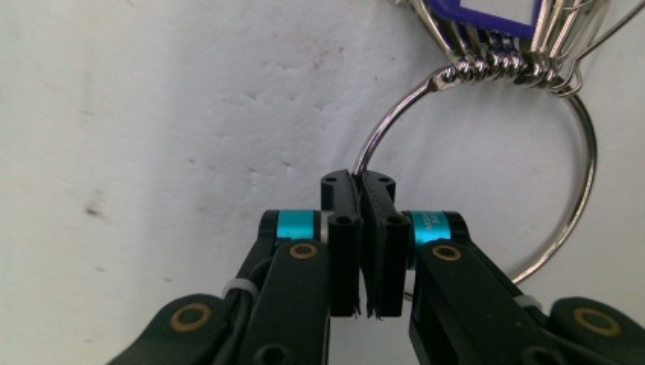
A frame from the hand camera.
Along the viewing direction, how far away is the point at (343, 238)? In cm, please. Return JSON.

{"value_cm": 7.5}

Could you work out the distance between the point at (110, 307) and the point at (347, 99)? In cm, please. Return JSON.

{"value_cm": 14.1}

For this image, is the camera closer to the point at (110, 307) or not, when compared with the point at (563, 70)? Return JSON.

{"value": false}

